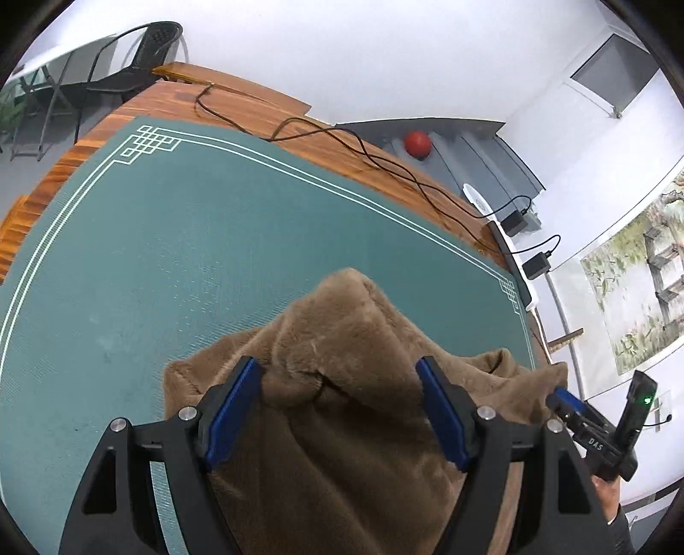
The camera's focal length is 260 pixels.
The z-distance from the camera to pixel (516,259) is 52.9 centimetres.
The z-distance from the camera to pixel (145,319) is 14.6 centimetres.
The z-distance from the camera to pixel (462,134) is 165.7 centimetres.
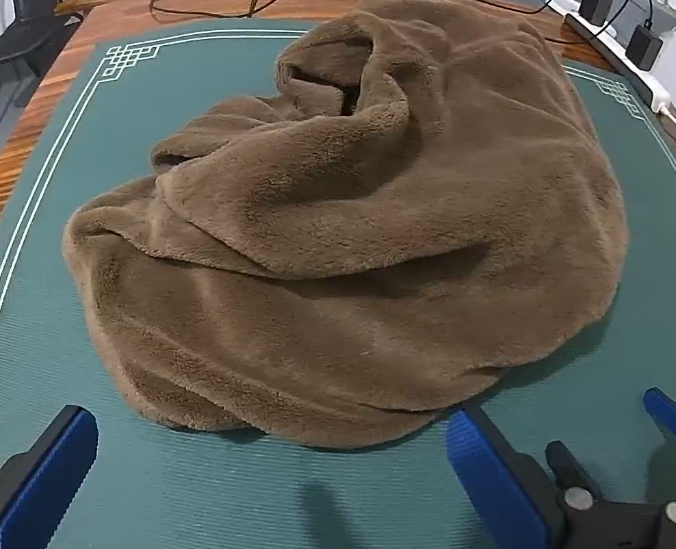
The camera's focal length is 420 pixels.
The z-distance from the camera to pixel (534,306) is 21.5 centimetres.
The z-distance from the camera to pixel (460,542) is 19.6 centimetres.
The z-distance from the camera to pixel (205,40) is 42.6 centimetres.
